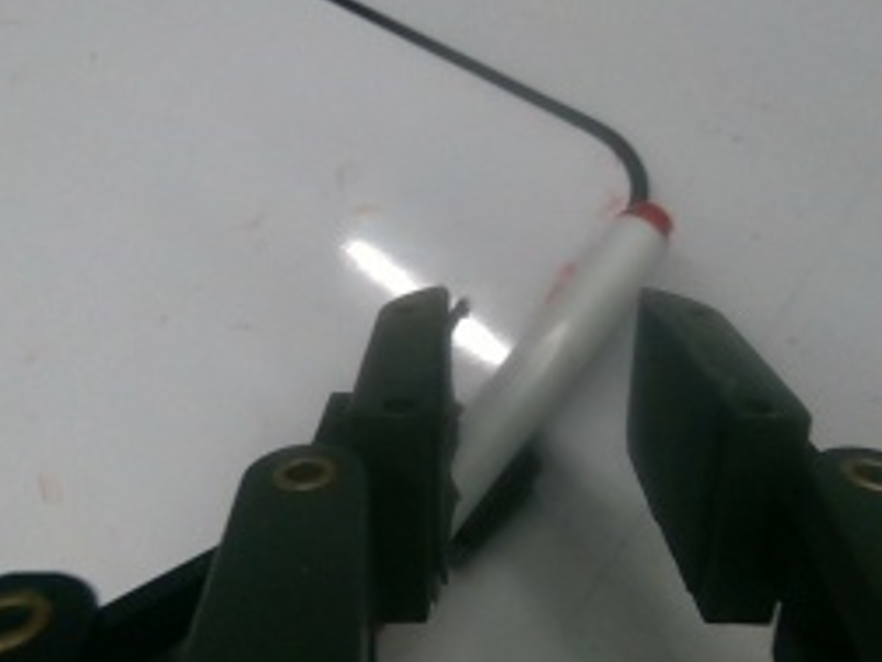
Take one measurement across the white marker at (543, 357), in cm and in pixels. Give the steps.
True span ≈ 1.0 cm
Edge pixels: (523, 341), (572, 380)
Span in pixels = √((572 - 523)² + (380 - 341)²) = 63 px
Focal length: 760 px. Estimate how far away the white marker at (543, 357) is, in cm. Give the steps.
Distance from the camera = focal length · true span / span in pixels = 760 · 1.0 / 63 = 12.1 cm
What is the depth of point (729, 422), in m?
0.07
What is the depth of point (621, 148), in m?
0.15
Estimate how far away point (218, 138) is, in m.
0.16
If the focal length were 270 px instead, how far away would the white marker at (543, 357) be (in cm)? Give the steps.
Distance from the camera = focal length · true span / span in pixels = 270 · 1.0 / 63 = 4.3 cm
